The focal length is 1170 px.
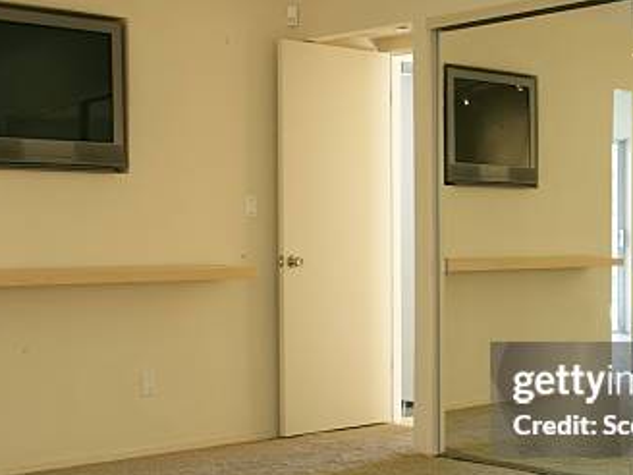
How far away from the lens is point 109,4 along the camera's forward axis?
5522 mm

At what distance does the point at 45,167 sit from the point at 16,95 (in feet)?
1.09

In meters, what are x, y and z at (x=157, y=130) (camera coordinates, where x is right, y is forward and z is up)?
(-0.76, 5.68, 0.51)

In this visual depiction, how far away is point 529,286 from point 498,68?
39.2 inches

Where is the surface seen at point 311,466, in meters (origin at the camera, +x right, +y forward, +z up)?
(-0.02, 5.26, -1.04)

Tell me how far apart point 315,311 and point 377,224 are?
0.62 m

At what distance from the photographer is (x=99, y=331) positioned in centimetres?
549

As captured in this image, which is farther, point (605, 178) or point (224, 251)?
point (224, 251)

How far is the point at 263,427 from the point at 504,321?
151 cm

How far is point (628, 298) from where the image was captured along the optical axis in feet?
15.5

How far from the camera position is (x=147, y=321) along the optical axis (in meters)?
5.66

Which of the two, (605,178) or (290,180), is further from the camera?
(290,180)

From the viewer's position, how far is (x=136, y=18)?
5612 millimetres

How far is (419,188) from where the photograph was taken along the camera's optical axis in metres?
5.50

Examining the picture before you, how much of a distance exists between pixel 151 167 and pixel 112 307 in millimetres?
699

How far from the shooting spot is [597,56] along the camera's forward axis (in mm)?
4841

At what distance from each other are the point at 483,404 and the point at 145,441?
163cm

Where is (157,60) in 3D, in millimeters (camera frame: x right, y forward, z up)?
(-764, 5688, 849)

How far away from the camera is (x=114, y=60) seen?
18.0ft

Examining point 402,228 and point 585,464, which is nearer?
point 585,464

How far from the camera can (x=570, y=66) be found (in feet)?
16.3
